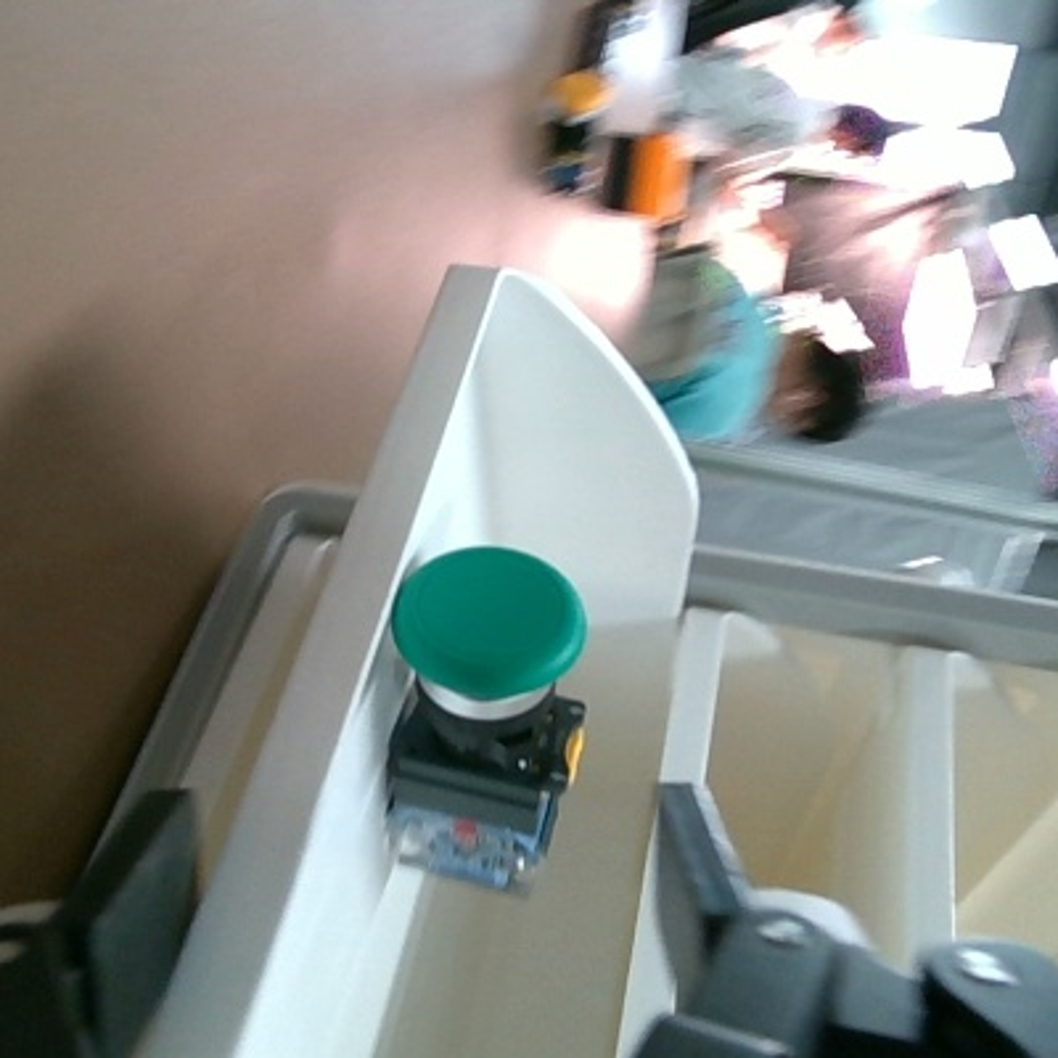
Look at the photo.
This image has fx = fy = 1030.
Determine the physical width of the green-capped button.
~32mm
i need the depth for the green-capped button
~166mm
